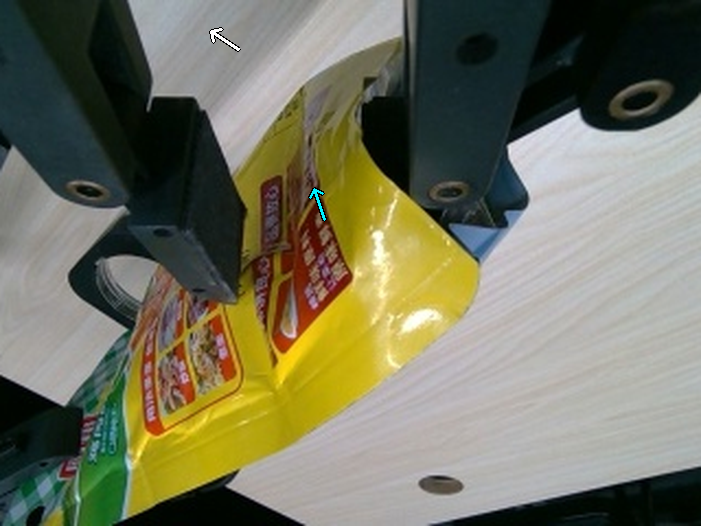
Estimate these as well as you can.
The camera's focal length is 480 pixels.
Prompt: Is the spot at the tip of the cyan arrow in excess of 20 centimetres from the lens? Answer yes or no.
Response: No.

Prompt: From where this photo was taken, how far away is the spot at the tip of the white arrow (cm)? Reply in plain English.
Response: Roughly 24 centimetres.

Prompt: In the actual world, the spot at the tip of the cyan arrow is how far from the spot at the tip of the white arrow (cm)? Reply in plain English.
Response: It comes to 18 centimetres.

